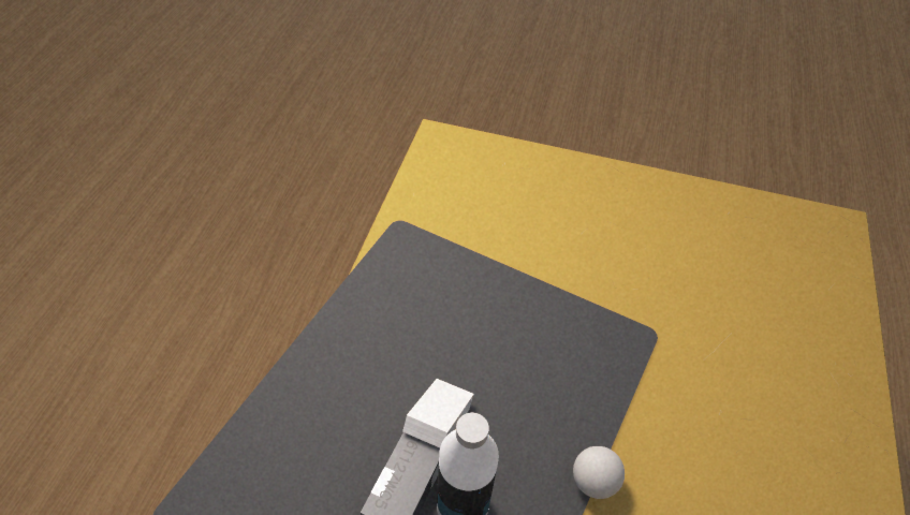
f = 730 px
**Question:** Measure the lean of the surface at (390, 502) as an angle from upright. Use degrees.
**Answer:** 90

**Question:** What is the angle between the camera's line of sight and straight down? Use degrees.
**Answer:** 40

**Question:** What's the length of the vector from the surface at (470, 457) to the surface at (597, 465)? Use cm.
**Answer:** 18.2

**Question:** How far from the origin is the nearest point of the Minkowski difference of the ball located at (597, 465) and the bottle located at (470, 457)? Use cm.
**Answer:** 9.6

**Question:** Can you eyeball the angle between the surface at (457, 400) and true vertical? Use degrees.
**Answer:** 61

